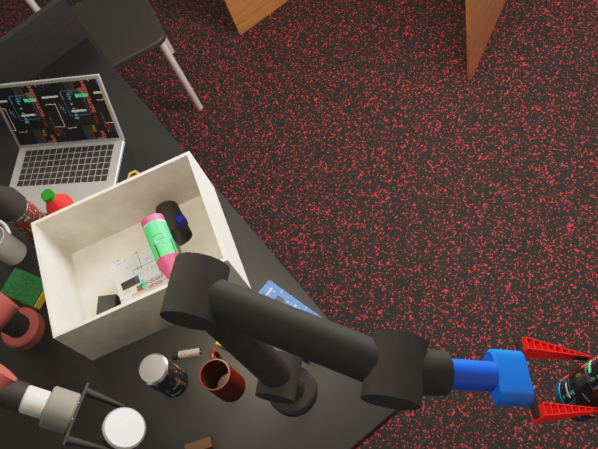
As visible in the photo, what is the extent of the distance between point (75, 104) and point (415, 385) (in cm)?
129.2

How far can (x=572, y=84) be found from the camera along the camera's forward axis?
2715mm

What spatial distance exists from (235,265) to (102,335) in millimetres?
328

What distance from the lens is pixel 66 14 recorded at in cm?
200.1

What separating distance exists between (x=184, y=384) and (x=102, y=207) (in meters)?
0.459

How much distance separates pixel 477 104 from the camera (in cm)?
277.3

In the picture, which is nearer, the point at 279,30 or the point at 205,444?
the point at 205,444

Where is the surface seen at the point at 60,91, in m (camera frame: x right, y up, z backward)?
(-0.608, 0.339, -1.798)

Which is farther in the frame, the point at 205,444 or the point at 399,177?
the point at 399,177

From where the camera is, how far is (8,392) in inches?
52.12

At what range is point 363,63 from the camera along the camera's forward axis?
9.813 feet

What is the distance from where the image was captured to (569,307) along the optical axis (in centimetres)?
234.4

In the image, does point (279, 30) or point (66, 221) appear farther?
point (279, 30)

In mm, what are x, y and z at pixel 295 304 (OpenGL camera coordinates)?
(-7, -170, -1492)

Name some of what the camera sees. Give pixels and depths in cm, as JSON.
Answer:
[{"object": "mug", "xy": [218, 376], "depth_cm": 150.8}, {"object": "can", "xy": [122, 429], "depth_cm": 137.7}]

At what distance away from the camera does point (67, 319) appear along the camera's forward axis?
1.559 m

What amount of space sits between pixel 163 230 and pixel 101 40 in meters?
1.465

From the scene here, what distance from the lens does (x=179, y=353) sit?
5.094 feet
